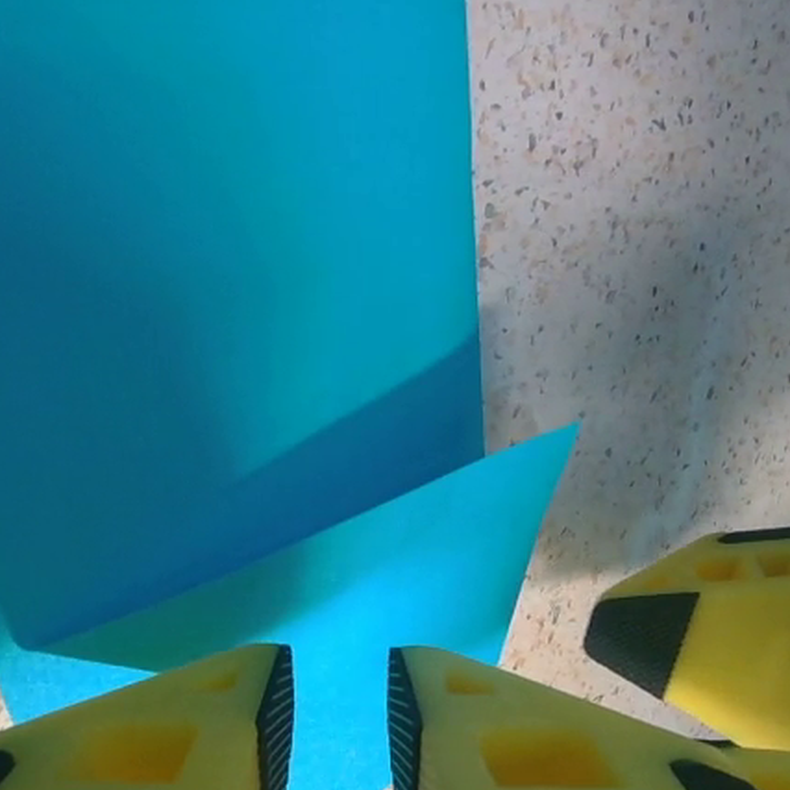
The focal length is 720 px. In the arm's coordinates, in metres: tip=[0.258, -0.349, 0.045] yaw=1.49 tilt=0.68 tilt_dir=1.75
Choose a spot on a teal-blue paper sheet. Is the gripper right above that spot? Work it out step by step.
Teal-blue paper sheet: pixel (143, 230)
Going straight down, the gripper lands at: (229, 583)
Gap right in the picture ≈ -0.010 m
Gap up in the picture ≈ 0.055 m
Picture right, in the arm's axes = (cos(yaw), sin(yaw)) = (cos(1.49), sin(1.49)) = (0.081, 0.997)
Picture up, in the arm's axes = (-sin(yaw), cos(yaw)) = (-0.997, 0.081)
Move = gap right × picture right + gap up × picture up = -0.010 × (0.081, 0.997) + 0.055 × (-0.997, 0.081) = (-0.056, -0.006) m
New position = tip + move = (0.258, -0.349) + (-0.056, -0.006) = (0.202, -0.355) m
Length of the move = √((-0.056)² + (-0.006)²) = 0.056 m
Lined up (within 0.02 m)? 0.056 ≥ 0.02, so no
